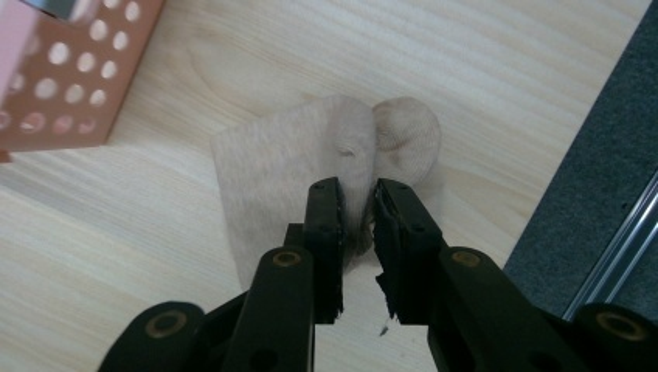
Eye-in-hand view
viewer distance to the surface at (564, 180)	850 mm
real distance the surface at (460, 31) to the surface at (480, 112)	44 mm
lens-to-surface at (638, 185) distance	844 mm
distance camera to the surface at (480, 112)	184 mm
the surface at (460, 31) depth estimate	179 mm
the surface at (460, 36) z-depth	180 mm
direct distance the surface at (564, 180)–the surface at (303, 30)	909 mm
